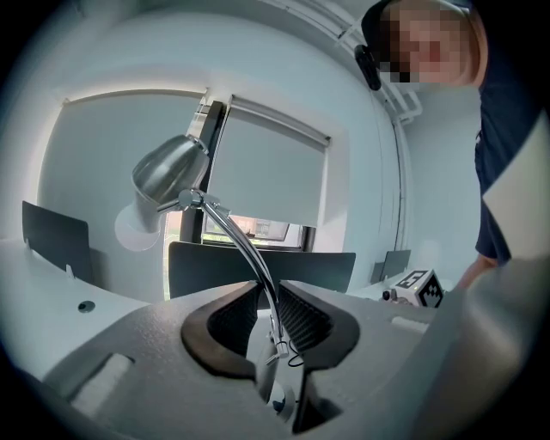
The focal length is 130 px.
**Question:** Say how far the point at x=259, y=170 is from the point at x=329, y=243. (in meters) Just the number.
**Answer:** 0.593

**Question:** Relative to the camera, is the point at x=259, y=170 nearer than the point at x=322, y=284? Return a boolean.
**Answer:** false

**Question:** distance camera the point at x=216, y=221
(in meters) Just the number.
**Answer:** 0.096

**Question:** What is the depth value of the point at x=343, y=205? (in meters) Just the number.
**Answer:** 0.699

